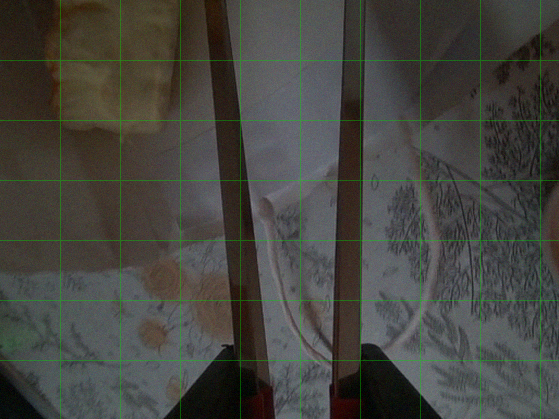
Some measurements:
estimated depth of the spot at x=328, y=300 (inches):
8.1
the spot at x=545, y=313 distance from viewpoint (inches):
6.7
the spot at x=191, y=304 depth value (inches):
9.4
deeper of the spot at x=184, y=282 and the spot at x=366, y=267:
spot at x=184, y=282
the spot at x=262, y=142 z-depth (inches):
7.9
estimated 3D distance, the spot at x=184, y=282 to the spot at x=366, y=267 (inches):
4.1
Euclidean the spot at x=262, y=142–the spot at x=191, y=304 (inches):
4.0
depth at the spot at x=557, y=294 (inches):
6.6
